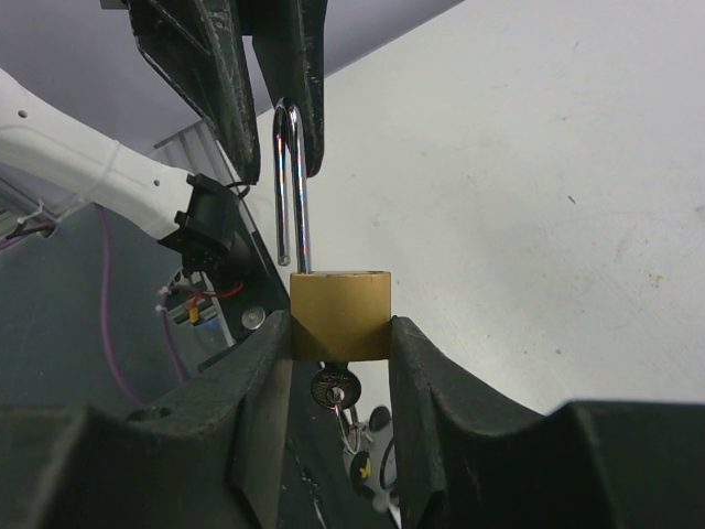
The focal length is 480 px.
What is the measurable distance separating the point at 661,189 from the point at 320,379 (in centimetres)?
54.3

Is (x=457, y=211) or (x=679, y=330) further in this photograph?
(x=457, y=211)

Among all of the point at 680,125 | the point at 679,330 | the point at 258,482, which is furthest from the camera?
the point at 680,125

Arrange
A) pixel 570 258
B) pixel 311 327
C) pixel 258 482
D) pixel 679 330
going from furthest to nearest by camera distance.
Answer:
pixel 570 258 → pixel 679 330 → pixel 311 327 → pixel 258 482

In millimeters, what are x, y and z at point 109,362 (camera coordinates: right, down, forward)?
(-311, 125, 608)

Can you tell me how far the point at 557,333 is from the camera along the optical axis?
0.492 m

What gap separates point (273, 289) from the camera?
589mm

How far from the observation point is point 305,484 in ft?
1.572

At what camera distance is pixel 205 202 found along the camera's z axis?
50.3cm

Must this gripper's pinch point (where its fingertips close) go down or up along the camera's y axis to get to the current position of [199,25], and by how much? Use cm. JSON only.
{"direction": "up", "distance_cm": 9.2}

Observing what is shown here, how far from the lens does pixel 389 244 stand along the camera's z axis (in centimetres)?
58.8

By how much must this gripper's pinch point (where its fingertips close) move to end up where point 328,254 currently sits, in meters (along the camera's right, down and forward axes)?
(-0.026, -0.031, 0.453)

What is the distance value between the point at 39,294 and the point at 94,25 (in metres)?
0.381

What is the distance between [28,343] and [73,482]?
758mm

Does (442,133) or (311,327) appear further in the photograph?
(442,133)

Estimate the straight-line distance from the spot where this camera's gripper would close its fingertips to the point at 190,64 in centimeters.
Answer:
10.3

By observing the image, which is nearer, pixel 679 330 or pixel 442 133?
pixel 679 330

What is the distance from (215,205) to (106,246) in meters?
0.291

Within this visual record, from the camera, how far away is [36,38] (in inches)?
22.54

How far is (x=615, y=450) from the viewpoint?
0.108 feet

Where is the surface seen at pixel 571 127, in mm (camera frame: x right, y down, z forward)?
(276, -173, 601)

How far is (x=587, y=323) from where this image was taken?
19.26 inches

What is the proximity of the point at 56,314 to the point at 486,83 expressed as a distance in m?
0.684

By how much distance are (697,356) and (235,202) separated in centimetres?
49.3

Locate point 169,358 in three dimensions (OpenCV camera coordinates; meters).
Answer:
(-0.227, 0.117, 0.590)

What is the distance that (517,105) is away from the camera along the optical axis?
0.637 meters

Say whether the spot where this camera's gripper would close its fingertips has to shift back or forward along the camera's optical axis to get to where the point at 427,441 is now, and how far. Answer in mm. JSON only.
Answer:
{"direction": "back", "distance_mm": 68}
